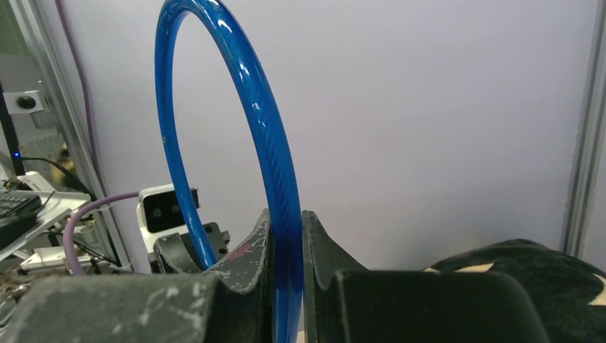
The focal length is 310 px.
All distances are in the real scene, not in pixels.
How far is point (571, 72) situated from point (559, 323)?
1.588ft

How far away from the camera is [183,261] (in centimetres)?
26.6

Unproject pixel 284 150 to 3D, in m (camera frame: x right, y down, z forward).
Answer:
(-0.007, -0.008, 0.112)

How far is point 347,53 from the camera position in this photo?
57.1 centimetres

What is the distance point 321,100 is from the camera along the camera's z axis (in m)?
0.597

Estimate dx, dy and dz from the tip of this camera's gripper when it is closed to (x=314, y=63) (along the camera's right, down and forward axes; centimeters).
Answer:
(2.5, -22.6, 42.6)

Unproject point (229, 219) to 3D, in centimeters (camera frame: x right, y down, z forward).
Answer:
(-15.7, 9.7, 66.2)

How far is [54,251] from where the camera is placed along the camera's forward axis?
1.084 meters

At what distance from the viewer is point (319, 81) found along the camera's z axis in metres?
0.586

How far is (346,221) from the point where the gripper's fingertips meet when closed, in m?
0.550

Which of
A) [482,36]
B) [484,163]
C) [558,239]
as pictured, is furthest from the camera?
[558,239]

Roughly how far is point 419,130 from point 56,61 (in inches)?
27.19

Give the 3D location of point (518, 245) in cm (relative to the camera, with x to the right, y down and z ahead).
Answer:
(41.3, 13.8, 58.6)

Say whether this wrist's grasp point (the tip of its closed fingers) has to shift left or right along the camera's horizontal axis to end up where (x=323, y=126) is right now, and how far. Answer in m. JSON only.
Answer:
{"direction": "right", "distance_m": 0.044}

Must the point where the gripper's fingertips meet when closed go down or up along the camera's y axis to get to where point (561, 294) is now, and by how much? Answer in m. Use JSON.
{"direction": "down", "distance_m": 0.157}

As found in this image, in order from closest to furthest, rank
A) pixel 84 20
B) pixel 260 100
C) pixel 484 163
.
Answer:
pixel 260 100 → pixel 84 20 → pixel 484 163

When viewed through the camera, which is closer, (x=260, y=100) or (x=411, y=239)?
(x=260, y=100)

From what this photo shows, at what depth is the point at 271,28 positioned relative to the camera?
0.552 metres

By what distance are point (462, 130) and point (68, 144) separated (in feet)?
2.542

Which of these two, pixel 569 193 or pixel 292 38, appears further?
pixel 569 193

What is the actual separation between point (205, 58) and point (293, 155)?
0.242 meters

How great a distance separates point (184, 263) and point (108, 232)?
0.486 meters

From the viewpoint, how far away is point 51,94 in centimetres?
54.8

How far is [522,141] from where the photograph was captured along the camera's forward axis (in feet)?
2.124

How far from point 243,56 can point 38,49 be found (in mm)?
629

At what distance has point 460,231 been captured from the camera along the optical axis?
0.708 m
